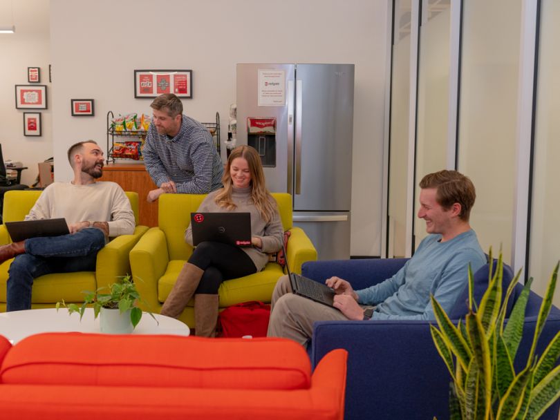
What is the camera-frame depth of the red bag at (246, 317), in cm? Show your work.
Edge pixels: (218, 319), (269, 319)
Actual size across the view ≈ 27.5 cm
Size in the image = 269 - 218 = 51 px
Focal length ≈ 670 px
Distance = focal length × actual size / size in the image = 670 × 27.5 / 51 = 361.3 cm
